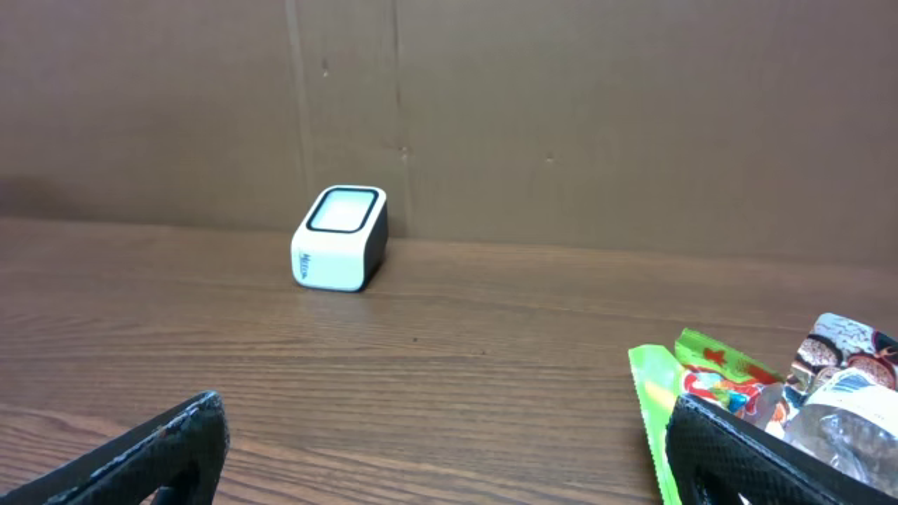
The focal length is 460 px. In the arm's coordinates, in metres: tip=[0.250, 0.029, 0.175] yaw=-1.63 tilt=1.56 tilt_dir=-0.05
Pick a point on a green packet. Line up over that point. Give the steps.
Green packet: pixel (702, 382)
Spot straight below the gripper: below the image
Error right in the image ~ 0.168 m
Error up in the image ~ 0.167 m
Image right, in the arm's axes = (cos(yaw), sin(yaw)) = (cos(-1.63), sin(-1.63)) = (-0.059, -0.998)
Image up, in the arm's axes = (-sin(yaw), cos(yaw)) = (0.998, -0.059)
Move = error right * image right + error up * image up = 0.168 * (-0.059, -0.998) + 0.167 * (0.998, -0.059) = (0.157, -0.178) m
Goal = tip + move = (0.250, 0.029) + (0.157, -0.178) = (0.407, -0.149) m
Length of the move = sqrt(0.157**2 + (-0.178)**2) = 0.237 m
Lined up before moving (within 0.02 m)? 0.237 >= 0.02, so no
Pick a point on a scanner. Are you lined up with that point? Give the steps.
Scanner: pixel (341, 240)
Spot straight below the gripper: below the image
Error right in the image ~ -0.121 m
Error up in the image ~ 0.393 m
Image right, in the arm's axes = (cos(yaw), sin(yaw)) = (cos(-1.63), sin(-1.63)) = (-0.059, -0.998)
Image up, in the arm's axes = (-sin(yaw), cos(yaw)) = (0.998, -0.059)
Move = error right * image right + error up * image up = -0.121 * (-0.059, -0.998) + 0.393 * (0.998, -0.059) = (0.399, 0.098) m
Goal = tip + move = (0.250, 0.029) + (0.399, 0.098) = (0.649, 0.127) m
Length of the move = sqrt(0.399**2 + 0.098**2) = 0.411 m
Lined up (within 0.02 m)? 0.411 >= 0.02, so no
